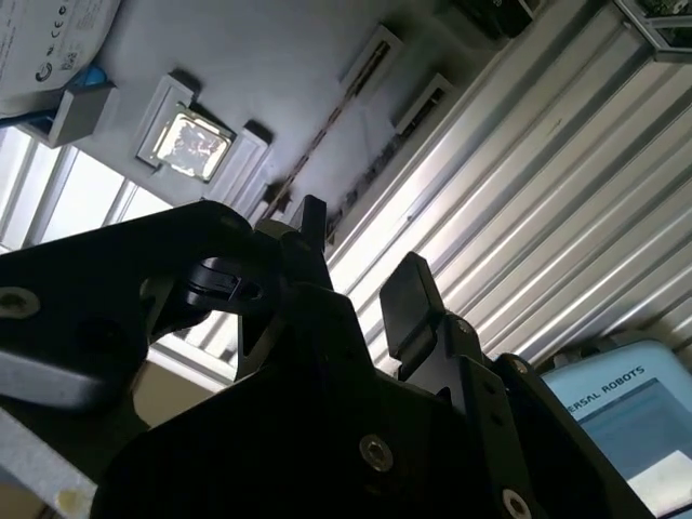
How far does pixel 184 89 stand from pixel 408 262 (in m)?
0.163

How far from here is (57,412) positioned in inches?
2.42

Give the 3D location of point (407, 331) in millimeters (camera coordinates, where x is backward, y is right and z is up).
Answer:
(-128, 18, -22)

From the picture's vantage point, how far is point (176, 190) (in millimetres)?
264

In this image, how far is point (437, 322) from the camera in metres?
0.123

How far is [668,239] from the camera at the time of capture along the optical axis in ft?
0.939

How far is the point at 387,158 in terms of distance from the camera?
0.831 feet

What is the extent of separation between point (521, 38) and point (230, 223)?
0.677ft

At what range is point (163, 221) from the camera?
9.6cm

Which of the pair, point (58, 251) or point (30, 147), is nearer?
point (58, 251)

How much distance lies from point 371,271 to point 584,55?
0.588ft

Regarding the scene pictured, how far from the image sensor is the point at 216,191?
25.8 centimetres

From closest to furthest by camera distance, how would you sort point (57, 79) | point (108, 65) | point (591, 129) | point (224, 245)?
point (224, 245) → point (57, 79) → point (108, 65) → point (591, 129)

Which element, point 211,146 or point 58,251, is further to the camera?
point 211,146

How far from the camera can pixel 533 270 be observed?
29.8 centimetres

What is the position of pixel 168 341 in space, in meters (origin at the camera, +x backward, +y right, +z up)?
(-0.331, -0.138, -0.064)

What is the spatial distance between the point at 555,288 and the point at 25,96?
1.084ft

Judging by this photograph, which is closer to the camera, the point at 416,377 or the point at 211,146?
the point at 416,377

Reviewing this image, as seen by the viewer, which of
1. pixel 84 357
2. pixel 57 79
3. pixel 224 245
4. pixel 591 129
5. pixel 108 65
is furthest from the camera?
pixel 591 129

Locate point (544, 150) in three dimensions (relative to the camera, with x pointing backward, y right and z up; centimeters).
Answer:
(-25.9, 12.1, 6.6)

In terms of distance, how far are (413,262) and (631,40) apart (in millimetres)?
197

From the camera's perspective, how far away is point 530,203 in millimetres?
275

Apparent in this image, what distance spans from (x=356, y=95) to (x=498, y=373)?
178 mm
